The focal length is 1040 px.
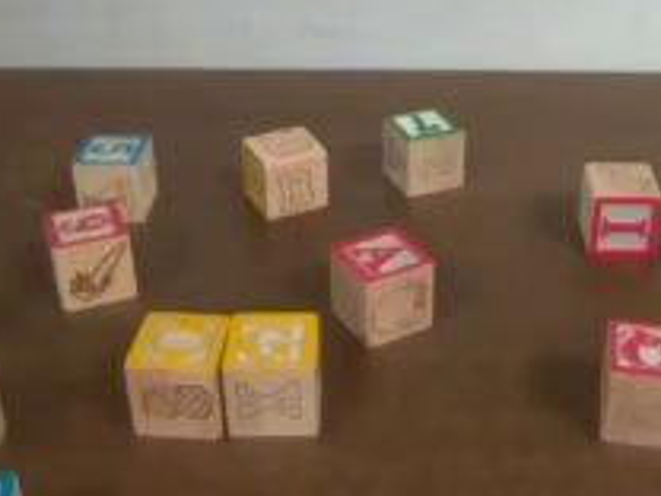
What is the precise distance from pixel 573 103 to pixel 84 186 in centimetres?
27.7

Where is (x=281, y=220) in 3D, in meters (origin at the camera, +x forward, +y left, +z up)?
(0.479, 0.021, 0.013)

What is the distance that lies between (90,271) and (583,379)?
0.645ft

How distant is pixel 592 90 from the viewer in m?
0.598

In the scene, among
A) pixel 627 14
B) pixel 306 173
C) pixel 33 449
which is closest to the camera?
pixel 33 449

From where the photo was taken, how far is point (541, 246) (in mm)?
455

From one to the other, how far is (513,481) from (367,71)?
1.152 ft

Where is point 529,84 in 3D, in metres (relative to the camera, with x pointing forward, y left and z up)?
(0.605, -0.119, 0.098)

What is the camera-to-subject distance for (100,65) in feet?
2.112

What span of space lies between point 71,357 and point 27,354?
0.018 meters

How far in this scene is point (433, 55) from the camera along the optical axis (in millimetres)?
624

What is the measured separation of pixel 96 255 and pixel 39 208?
0.309 ft

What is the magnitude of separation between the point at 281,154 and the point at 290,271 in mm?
61

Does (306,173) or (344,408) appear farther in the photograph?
(306,173)

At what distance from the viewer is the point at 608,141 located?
1.772 ft

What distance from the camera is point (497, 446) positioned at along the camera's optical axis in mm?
347

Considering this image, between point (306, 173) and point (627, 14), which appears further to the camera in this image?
point (627, 14)

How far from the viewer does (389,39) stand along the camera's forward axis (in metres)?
0.619

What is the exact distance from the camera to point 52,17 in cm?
62.9

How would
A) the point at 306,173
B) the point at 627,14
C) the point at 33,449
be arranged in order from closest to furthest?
the point at 33,449
the point at 306,173
the point at 627,14

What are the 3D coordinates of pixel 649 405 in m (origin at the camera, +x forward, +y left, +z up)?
(0.336, -0.106, -0.052)

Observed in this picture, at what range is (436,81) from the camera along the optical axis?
24.12 inches
